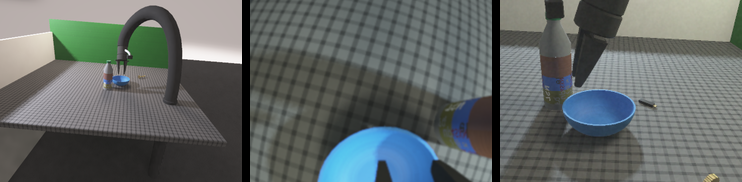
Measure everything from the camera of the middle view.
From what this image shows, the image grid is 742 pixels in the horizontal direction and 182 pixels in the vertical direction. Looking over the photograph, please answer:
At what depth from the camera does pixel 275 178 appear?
0.186 m

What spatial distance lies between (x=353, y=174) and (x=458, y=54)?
0.775 feet

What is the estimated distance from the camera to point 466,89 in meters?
0.237

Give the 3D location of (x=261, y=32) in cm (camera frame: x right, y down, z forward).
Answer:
(-16.4, -10.2, 22.2)

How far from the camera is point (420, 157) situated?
0.188 m

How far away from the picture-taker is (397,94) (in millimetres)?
223

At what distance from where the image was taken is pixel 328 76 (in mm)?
218

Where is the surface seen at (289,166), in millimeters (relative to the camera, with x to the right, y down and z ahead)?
(-108, 95, 191)

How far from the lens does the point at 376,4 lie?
246mm

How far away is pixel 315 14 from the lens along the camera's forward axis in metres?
0.234

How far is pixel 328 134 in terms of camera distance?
0.205 meters

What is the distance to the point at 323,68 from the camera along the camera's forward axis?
0.219 metres

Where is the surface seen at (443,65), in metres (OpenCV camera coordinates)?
(0.107, -0.041, 0.239)
